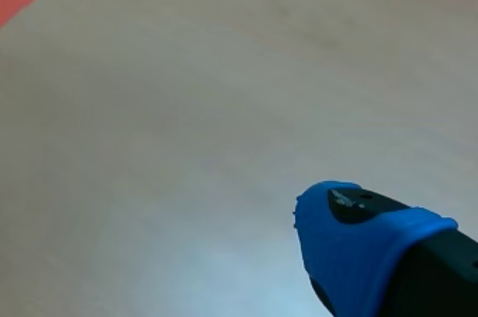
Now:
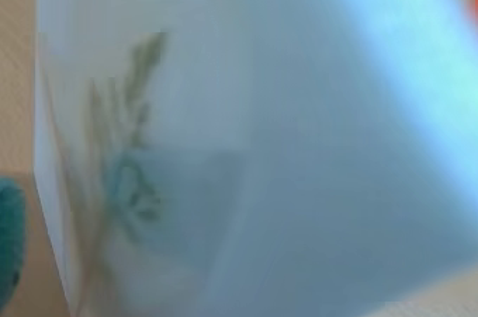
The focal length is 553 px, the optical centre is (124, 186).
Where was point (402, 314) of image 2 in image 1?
[85, 51]
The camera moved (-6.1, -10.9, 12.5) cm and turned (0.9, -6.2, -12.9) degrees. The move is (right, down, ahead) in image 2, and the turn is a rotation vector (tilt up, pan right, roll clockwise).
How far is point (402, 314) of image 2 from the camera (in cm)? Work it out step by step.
In image 1: (85, 51)
Lens distortion: small
With the camera's turn undone = (85, 51) rotated by (-0.9, 6.2, 12.9) degrees = (175, 61)
Shift in y = 61 − 314 = -253 px
Pixels from centre = 61 − 186 = -125 px
Depth = (focal length × move down − pixels from centre × move ahead) / shift = (553 × (-10.9) − (-125) × 12.5) / (-253) = (-6027.7 − (-1562.5)) / (-253) = -4465.2 / (-253) = 17.6 cm
